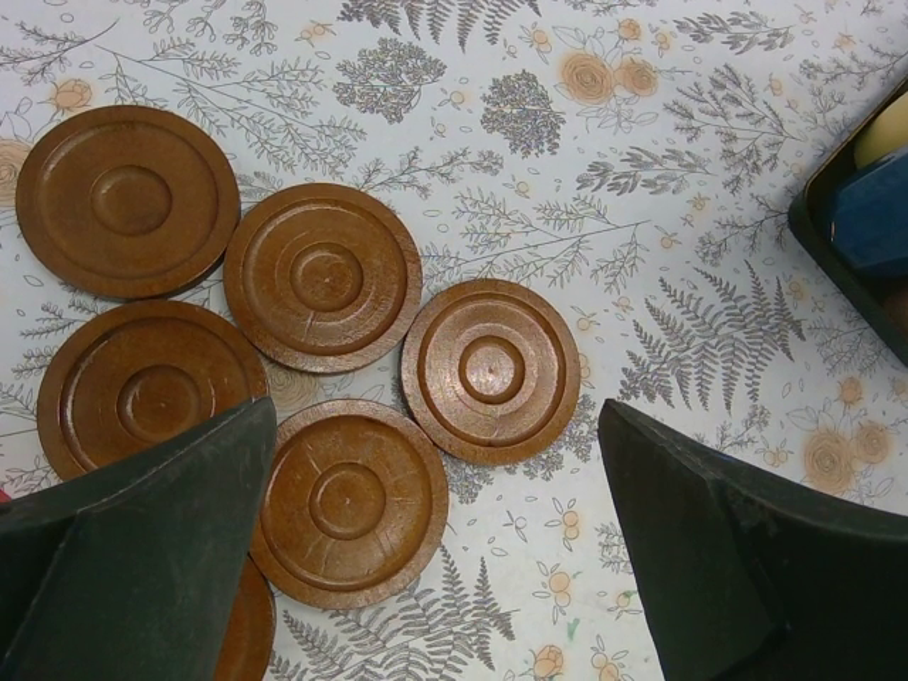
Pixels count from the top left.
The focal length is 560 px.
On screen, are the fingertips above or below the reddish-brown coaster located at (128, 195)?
Below
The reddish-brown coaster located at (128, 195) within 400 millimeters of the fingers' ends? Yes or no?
Yes
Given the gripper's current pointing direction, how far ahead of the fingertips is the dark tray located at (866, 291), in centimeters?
About 19.2 centimeters
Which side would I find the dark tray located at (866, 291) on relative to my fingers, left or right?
Right
